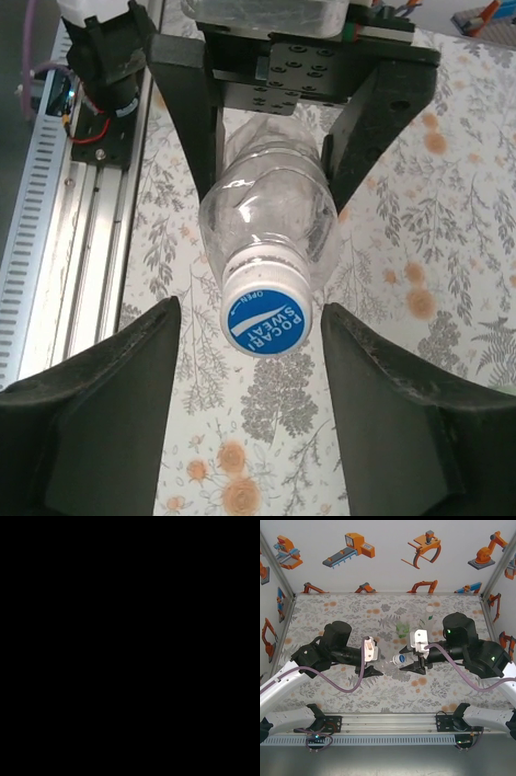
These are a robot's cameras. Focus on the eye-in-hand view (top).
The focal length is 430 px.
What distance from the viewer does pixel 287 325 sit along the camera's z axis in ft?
0.45

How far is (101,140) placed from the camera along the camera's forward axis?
0.53 metres

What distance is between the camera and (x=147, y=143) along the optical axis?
1.832 ft

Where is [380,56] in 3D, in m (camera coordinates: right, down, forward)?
(0.043, -0.071, 0.150)

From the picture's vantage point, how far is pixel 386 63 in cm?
15.1

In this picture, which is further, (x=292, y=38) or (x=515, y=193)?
(x=515, y=193)

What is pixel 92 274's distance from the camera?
19.37 inches

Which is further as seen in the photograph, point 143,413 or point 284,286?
point 284,286

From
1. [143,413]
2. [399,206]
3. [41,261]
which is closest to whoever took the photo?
[143,413]

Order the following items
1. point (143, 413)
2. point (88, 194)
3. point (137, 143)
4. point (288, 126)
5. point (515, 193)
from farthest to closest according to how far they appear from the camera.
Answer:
point (515, 193)
point (137, 143)
point (88, 194)
point (288, 126)
point (143, 413)

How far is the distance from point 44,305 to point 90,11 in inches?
11.96

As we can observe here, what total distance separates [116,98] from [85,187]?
0.377 feet

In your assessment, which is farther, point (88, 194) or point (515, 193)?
point (515, 193)

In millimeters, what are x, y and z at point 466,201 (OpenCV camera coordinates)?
(314, -86, 645)

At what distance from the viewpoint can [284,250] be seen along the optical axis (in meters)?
0.15

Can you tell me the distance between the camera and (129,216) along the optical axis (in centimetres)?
52.3

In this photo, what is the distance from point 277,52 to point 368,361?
120 mm

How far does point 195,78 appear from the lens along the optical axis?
156 millimetres

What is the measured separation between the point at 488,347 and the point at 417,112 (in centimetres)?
51.4

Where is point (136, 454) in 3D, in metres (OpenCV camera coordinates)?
(-0.027, 0.044, 0.096)

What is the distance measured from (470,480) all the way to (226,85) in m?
0.19

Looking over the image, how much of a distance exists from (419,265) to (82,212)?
442 mm

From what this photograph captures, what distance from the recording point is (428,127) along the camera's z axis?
0.67m
